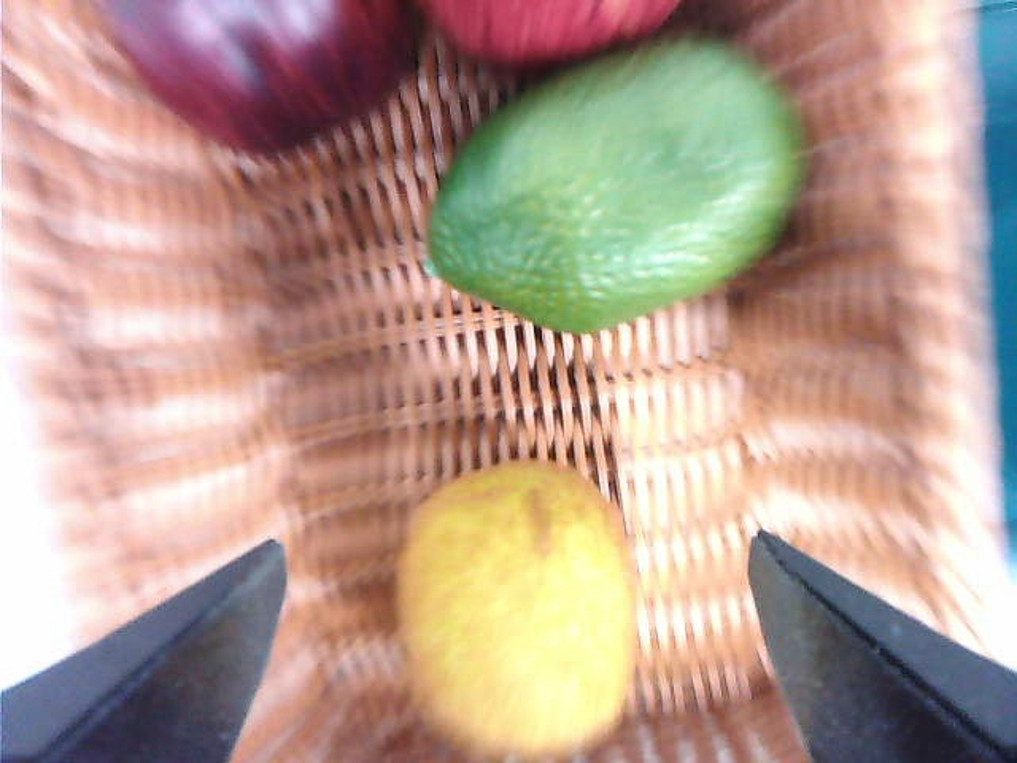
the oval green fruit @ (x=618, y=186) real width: 5.3cm
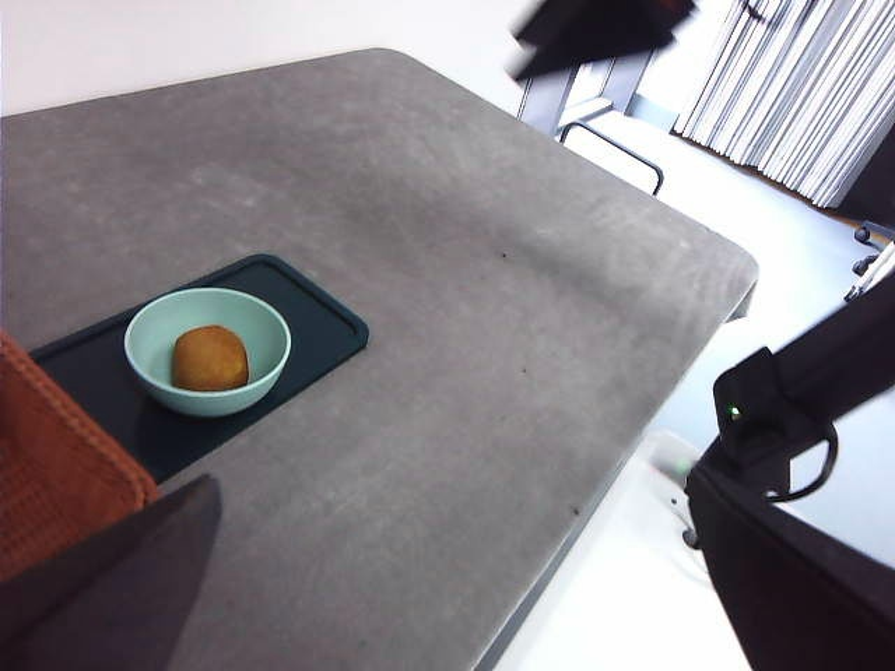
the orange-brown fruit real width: 5.7cm
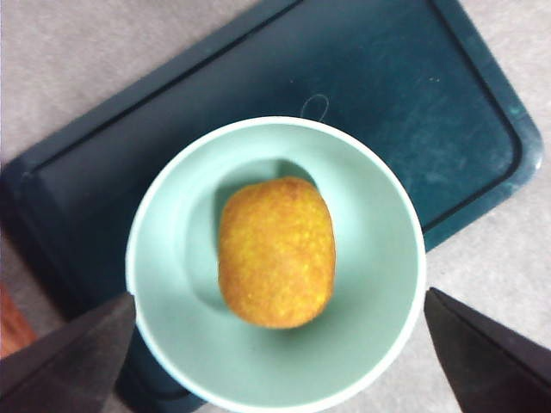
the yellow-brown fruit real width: 5.4cm
